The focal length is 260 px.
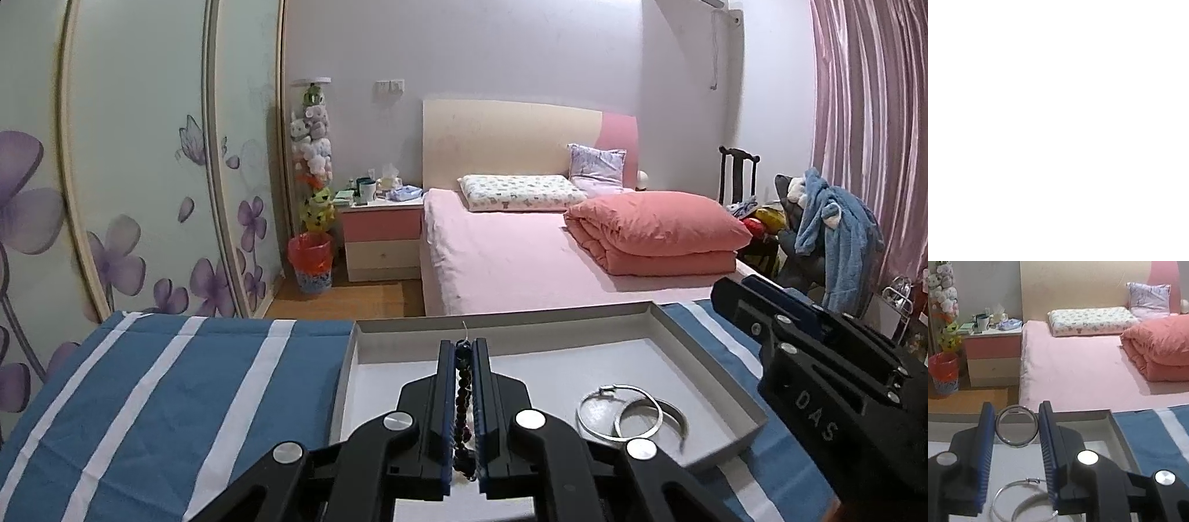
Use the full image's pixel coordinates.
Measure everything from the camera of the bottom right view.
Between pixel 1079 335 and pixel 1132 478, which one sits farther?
pixel 1079 335

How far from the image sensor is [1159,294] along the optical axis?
2001mm

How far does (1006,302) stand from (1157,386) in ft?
4.934

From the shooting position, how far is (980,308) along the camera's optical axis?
6.763 feet

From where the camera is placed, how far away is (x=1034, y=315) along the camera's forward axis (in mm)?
2073

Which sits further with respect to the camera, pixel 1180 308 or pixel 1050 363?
pixel 1180 308

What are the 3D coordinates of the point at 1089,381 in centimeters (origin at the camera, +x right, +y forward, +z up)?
(14.3, 117.8, 4.5)

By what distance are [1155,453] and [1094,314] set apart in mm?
1726

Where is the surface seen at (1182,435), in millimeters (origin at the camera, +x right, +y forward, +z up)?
(180, 338, -69)

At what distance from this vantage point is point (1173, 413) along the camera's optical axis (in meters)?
0.388

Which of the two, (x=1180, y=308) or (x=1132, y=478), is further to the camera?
(x=1180, y=308)

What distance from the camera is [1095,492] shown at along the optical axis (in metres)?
0.069

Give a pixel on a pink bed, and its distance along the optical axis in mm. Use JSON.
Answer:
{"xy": [1101, 367], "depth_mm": 1305}

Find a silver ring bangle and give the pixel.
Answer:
(1016, 431)

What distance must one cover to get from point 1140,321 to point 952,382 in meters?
1.513

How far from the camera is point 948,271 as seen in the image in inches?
67.86

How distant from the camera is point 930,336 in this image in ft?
6.931

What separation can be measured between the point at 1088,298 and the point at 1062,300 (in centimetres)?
22.3

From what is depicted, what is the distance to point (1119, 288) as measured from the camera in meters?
2.042
